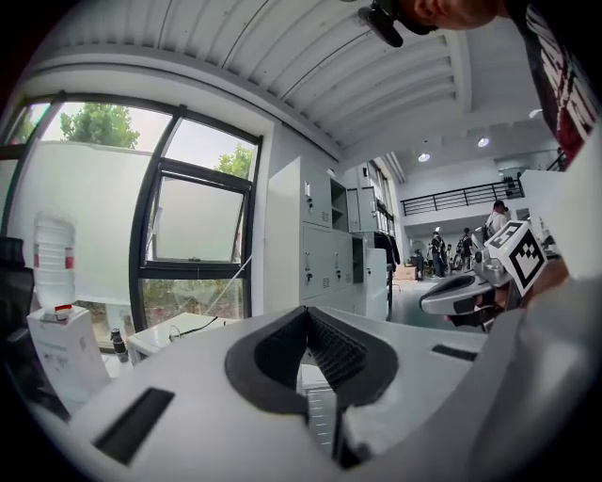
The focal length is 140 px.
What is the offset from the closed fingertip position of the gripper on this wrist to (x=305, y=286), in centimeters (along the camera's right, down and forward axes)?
(0.3, 22.1, 65.6)

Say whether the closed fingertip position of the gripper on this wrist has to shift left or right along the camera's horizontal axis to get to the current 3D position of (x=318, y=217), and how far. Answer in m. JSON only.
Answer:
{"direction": "right", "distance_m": 0.090}

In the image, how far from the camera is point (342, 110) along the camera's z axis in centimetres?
133.4

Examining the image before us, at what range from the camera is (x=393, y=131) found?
1.416 m

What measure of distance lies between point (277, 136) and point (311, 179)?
2.718 ft

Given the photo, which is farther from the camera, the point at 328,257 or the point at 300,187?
the point at 328,257

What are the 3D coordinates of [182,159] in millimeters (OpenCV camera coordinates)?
(-1085, -700, 944)

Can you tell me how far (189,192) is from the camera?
102.4 cm

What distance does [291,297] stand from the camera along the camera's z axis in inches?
30.48

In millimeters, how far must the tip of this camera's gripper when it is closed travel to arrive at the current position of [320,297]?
801

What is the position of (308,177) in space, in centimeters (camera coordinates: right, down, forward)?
(3.8, -39.6, 89.0)

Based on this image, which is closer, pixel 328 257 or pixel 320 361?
pixel 320 361

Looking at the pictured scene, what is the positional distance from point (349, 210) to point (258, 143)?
4.149 ft

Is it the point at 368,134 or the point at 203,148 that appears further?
the point at 368,134

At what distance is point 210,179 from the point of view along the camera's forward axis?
3.516 ft

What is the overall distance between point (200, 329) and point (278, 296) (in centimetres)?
60.3

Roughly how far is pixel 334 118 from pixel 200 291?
2.401 meters

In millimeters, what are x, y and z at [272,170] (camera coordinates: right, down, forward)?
(-278, -601, 1192)

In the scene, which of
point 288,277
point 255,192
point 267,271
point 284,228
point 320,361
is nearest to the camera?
point 320,361

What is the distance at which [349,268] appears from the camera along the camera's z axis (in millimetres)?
1108

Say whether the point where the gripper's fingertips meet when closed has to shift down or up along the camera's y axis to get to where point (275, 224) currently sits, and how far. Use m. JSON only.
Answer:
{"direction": "up", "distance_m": 0.146}

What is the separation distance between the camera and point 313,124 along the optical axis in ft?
5.133

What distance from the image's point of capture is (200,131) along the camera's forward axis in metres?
1.048

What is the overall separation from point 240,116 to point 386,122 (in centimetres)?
177.8

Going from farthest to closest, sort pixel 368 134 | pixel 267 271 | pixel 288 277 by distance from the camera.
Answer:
pixel 368 134 > pixel 267 271 > pixel 288 277

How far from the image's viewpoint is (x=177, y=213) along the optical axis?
3.231ft

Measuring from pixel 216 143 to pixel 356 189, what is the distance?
4.853 feet
